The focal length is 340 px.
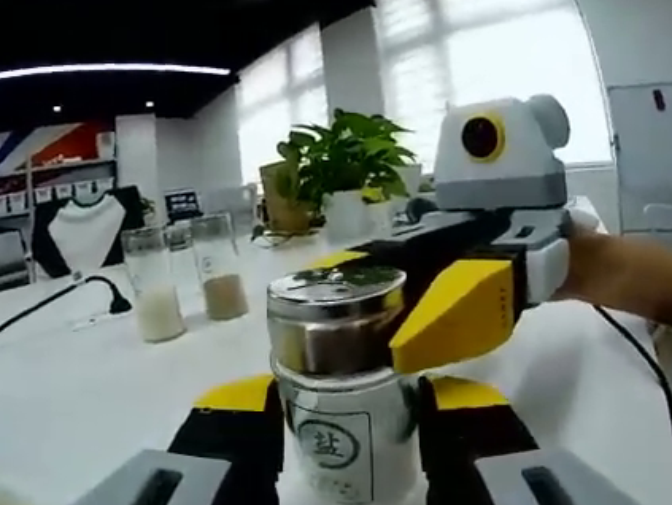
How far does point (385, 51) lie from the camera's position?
2.48 metres

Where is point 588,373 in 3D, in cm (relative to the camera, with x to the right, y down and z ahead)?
(17.1, 8.8, 17.0)

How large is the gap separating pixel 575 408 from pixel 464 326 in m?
0.14

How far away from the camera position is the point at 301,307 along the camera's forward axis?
0.275ft

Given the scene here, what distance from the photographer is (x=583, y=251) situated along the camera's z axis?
16.9cm

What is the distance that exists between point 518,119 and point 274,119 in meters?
3.89

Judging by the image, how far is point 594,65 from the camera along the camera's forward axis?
4.643 ft

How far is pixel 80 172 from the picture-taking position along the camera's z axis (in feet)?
12.03

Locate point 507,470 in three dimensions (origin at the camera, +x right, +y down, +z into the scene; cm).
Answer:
(3.4, 4.6, 5.1)

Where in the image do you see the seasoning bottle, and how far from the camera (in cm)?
(343, 393), 8.1 cm

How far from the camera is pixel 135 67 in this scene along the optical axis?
9.210 feet

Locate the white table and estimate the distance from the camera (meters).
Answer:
(105, 385), 0.228 meters

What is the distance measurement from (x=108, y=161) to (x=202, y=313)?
16.186 ft

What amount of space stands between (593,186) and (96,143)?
231.96 inches

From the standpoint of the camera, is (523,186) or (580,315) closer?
(523,186)

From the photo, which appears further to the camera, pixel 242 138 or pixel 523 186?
pixel 242 138

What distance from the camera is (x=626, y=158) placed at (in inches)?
51.00

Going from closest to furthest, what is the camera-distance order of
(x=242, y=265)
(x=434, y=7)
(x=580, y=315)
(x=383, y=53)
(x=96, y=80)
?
(x=580, y=315) → (x=242, y=265) → (x=434, y=7) → (x=383, y=53) → (x=96, y=80)

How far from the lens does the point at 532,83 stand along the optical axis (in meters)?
1.76
